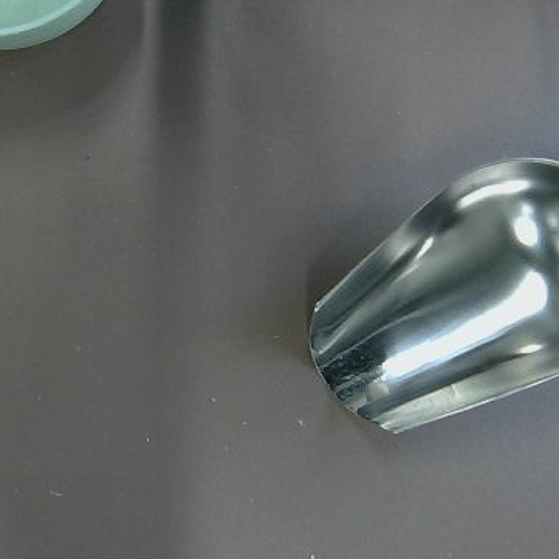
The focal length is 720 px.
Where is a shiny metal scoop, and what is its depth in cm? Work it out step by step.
Position in the image: (508, 281)
Endpoints: (475, 172), (553, 374)
Size in pixels = √((553 − 475)² + (374 − 172)²) = 217 px
Physical size ≈ 9.7 cm
Depth = focal length × physical size / size in pixels = 720 × 9.7 / 217 = 32.2 cm
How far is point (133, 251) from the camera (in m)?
0.359
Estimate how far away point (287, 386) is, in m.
0.350
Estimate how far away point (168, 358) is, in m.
0.353
